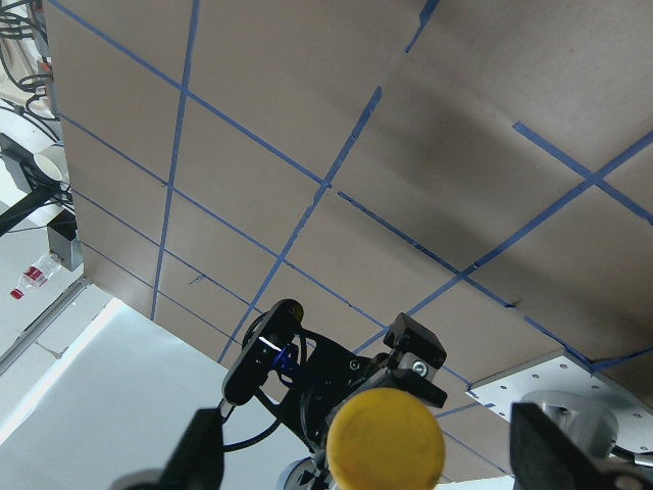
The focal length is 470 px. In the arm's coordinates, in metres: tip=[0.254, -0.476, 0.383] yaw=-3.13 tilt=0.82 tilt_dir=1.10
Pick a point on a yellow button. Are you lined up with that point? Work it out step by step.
Yellow button: at (384, 443)
Spot straight below the gripper: (546, 7)
Error right in the image ≈ 0.010 m, ignoring height (the point only appears left of the landing spot because of the viewpoint)
Error up in the image ≈ -0.008 m
Image right, in the arm's axes = (cos(yaw), sin(yaw)) = (cos(-3.13), sin(-3.13)) = (-1.000, -0.012)
Image up, in the arm's axes = (-sin(yaw), cos(yaw)) = (0.012, -1.000)
Move = error right × image right + error up × image up = 0.010 × (-1.000, -0.012) + (-0.008) × (0.012, -1.000) = (-0.010, 0.008) m
Target = tip + move = (0.254, -0.476) + (-0.010, 0.008) = (0.244, -0.468) m
Length of the move = √((-0.010)² + 0.008²) = 0.013 m
Lined up (within 0.02 m)? 0.013 < 0.02, so yes
